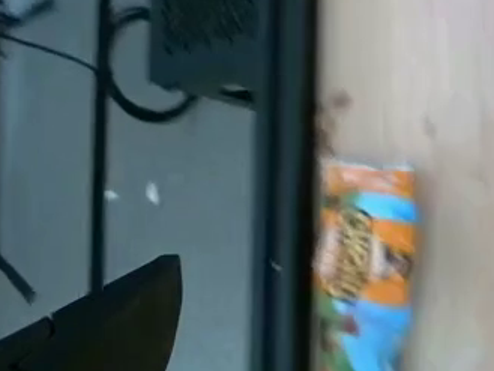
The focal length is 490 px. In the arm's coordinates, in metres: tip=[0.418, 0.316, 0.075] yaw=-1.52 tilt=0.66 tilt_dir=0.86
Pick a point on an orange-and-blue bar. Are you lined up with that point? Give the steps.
Orange-and-blue bar: at (364, 268)
Going straight down, the gripper lands at: (420, 253)
Error right in the image ~ -0.017 m
Error up in the image ~ -0.005 m
Image right, in the arm's axes = (cos(yaw), sin(yaw)) = (cos(-1.52), sin(-1.52)) = (0.051, -0.999)
Image up, in the arm's axes = (-sin(yaw), cos(yaw)) = (0.999, 0.051)
Move = error right * image right + error up * image up = -0.017 * (0.051, -0.999) + (-0.005) * (0.999, 0.051) = (-0.006, 0.017) m
Target = tip + move = (0.418, 0.316) + (-0.006, 0.017) = (0.412, 0.333) m
Distance to move = sqrt((-0.006)**2 + 0.017**2) = 0.018 m
Lined up (within 0.02 m)? 0.018 < 0.02, so yes
